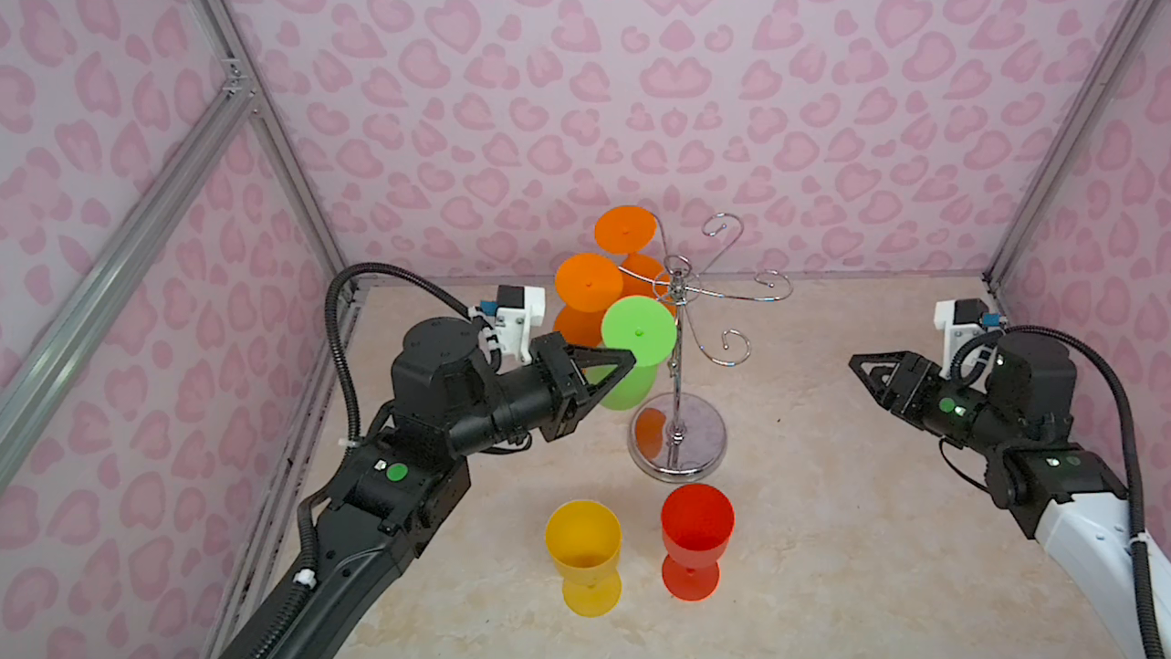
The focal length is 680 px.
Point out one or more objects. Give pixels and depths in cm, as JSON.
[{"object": "yellow plastic wine glass", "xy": [581, 536], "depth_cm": 80.4}, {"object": "red plastic wine glass", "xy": [696, 522], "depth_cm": 76.4}, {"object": "diagonal aluminium frame bar", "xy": [100, 298], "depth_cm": 67.2}]
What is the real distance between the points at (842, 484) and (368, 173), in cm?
86.9
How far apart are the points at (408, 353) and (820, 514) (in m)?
0.646
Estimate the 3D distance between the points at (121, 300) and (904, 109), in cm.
102.5
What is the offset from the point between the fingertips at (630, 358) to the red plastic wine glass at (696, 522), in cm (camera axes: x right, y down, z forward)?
7.4, 18.7, 9.4
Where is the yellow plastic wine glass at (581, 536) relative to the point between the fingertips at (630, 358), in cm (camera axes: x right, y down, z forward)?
-5.8, 21.4, 13.5
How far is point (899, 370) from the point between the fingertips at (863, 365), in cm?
7.1
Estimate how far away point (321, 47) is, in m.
0.933
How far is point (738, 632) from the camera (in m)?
0.847
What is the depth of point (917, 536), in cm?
92.6
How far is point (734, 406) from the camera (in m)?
1.059
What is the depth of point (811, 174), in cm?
110.7
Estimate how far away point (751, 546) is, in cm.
91.6
